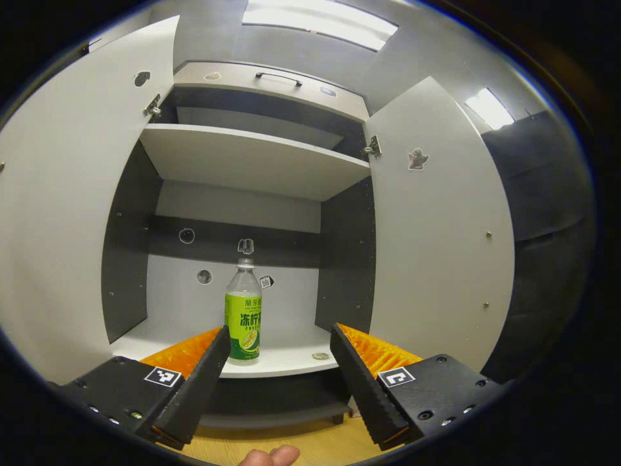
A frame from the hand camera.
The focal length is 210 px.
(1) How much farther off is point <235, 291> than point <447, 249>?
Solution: 41 mm.
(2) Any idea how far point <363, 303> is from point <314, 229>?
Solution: 287 mm.
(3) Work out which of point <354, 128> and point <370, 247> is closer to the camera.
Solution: Point <370, 247>.
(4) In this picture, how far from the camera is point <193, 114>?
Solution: 362 mm.
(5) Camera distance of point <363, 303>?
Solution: 385 mm.
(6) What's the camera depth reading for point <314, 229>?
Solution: 597 mm.
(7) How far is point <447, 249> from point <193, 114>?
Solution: 587 mm.
